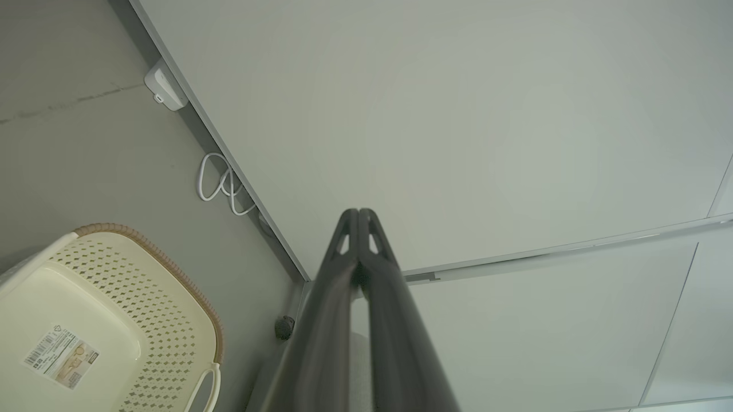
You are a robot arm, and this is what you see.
### Of the two, point x=515, y=267 and point x=497, y=151, which one is farther back?
(a) point x=515, y=267 (b) point x=497, y=151
a

### Which is closer to the camera if you compare point x=447, y=151 and point x=517, y=311?
(a) point x=517, y=311 (b) point x=447, y=151
b

### How far is point x=523, y=248 located from point x=622, y=290?
(a) 179.6 cm (b) 38.2 cm (c) 82.9 cm
b

### What's the z-distance of point x=622, y=290 from the camera?
(a) 85.4 cm (b) 50.4 cm
a

### What's the z-distance of point x=523, y=248 from the camera?
(a) 81.7 cm (b) 120.8 cm
a

### In this picture, how far from the camera is point x=127, y=149?
(a) 283.2 cm (b) 92.9 cm (c) 162.2 cm (d) 53.2 cm
d

